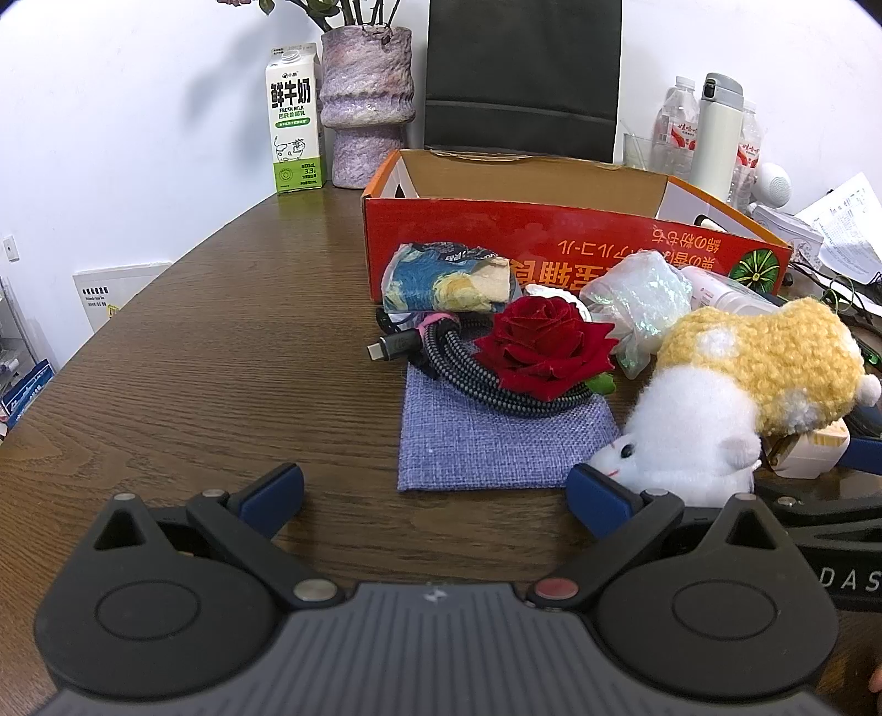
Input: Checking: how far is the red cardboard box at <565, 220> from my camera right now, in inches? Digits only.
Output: 8.7
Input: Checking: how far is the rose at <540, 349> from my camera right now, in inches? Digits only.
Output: 6.5
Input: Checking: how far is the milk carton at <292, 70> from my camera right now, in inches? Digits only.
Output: 16.8
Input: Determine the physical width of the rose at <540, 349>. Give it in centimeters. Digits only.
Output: 4.9
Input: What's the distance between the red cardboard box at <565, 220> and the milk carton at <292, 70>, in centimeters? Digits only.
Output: 46.8
